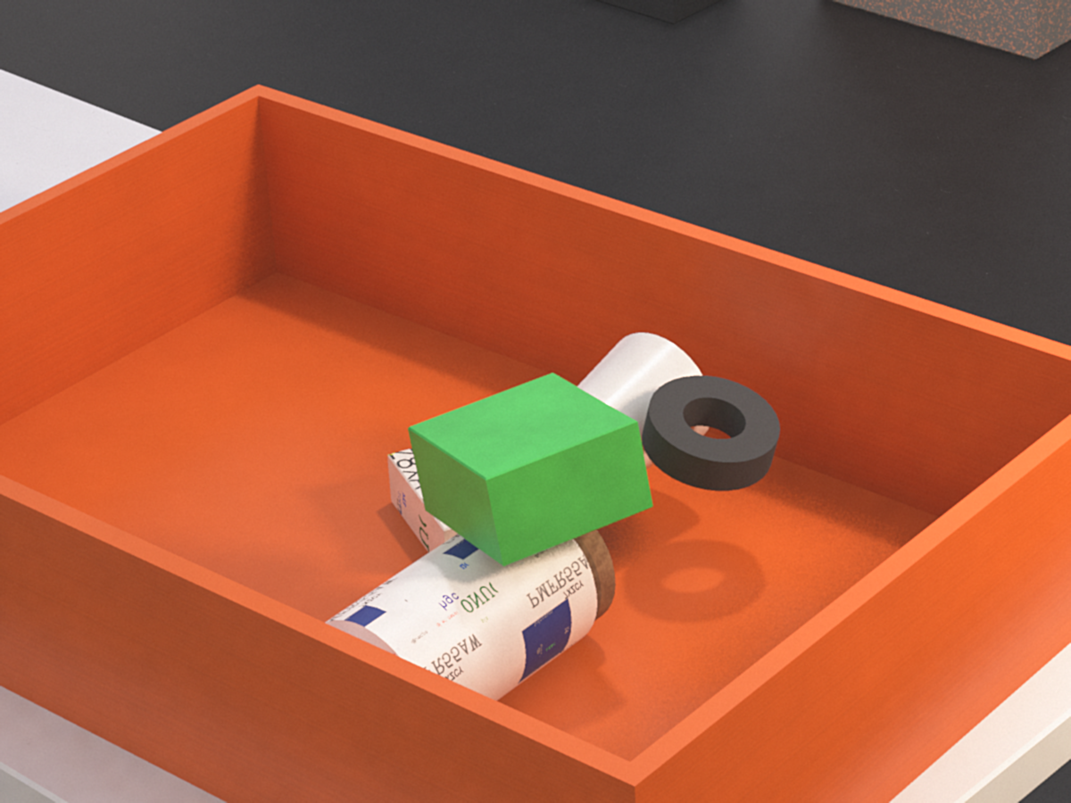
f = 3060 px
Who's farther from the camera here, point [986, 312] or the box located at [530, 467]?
Point [986, 312].

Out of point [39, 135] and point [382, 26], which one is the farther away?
Point [382, 26].

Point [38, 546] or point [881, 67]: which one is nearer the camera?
Point [38, 546].

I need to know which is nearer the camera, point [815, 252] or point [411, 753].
Point [411, 753].

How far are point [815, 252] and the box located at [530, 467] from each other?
2.02 m.

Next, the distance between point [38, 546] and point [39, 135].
0.68 m.

